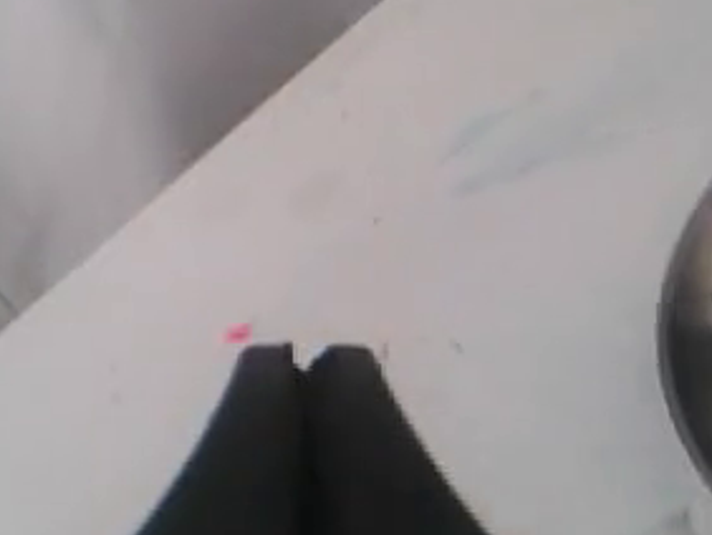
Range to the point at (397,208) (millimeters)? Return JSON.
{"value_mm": 553}

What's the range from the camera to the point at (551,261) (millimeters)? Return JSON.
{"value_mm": 480}

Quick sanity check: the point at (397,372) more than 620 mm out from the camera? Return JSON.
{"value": false}

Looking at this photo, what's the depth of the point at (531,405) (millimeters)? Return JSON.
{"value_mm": 433}

